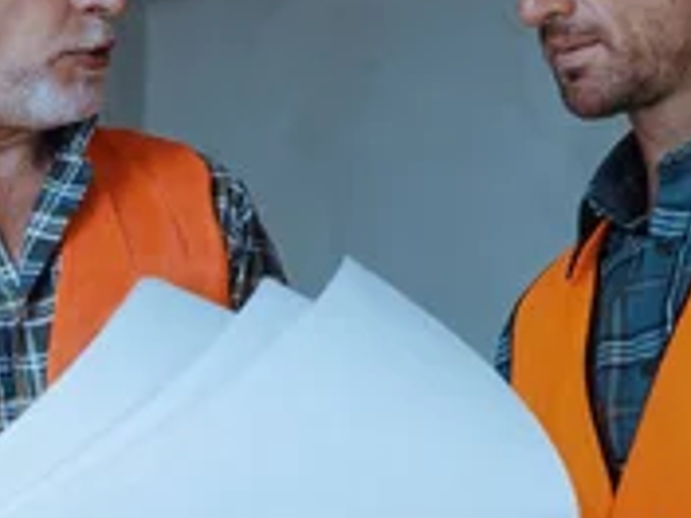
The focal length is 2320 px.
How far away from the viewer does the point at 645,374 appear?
1.98m

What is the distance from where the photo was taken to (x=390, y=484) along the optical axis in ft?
4.00

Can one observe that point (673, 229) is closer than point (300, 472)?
No

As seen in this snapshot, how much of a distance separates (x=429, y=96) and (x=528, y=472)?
157 inches

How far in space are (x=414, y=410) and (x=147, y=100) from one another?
4.43m

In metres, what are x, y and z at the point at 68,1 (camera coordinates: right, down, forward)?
(-0.27, -0.25, 2.23)

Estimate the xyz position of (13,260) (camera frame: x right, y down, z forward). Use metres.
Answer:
(-0.31, 0.00, 2.16)

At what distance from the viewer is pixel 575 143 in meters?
5.00

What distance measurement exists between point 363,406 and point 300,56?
168 inches

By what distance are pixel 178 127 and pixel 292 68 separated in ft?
1.05

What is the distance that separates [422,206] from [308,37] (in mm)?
533

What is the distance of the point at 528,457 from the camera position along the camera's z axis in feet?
4.07

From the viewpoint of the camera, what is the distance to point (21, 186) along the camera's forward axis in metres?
2.24

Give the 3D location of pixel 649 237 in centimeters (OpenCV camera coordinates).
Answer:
(26, -2, 207)

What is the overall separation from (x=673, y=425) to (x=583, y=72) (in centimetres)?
39

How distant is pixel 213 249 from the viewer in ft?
7.25

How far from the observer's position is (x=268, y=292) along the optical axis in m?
1.18

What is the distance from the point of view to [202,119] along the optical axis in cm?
551

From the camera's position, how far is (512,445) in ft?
4.04
